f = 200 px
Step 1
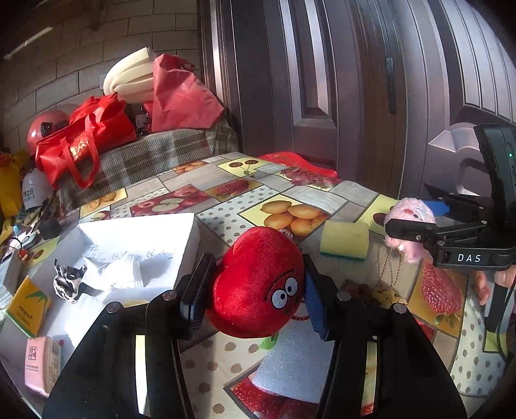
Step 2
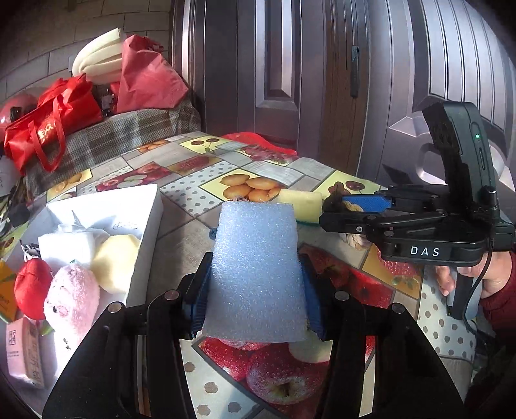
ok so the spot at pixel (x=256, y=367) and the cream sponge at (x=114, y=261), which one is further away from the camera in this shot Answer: The cream sponge at (x=114, y=261)
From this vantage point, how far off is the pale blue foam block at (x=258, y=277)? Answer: 97 mm
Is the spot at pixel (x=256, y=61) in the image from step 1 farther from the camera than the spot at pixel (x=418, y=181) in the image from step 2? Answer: Yep
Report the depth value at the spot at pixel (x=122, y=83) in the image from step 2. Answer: 456 mm
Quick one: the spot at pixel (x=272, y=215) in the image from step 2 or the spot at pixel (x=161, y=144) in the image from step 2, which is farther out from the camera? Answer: The spot at pixel (x=161, y=144) in the image from step 2
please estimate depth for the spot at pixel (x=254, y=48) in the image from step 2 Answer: 615 mm
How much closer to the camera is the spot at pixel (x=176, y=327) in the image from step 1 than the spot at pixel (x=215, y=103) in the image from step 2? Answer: 671 mm
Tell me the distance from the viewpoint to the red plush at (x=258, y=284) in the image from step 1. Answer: 82 mm
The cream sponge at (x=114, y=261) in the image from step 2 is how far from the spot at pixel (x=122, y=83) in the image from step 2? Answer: 658 mm
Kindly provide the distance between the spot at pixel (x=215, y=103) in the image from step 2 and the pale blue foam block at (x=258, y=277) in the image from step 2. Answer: 817 mm
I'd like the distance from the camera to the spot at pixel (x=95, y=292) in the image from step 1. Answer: 173 mm
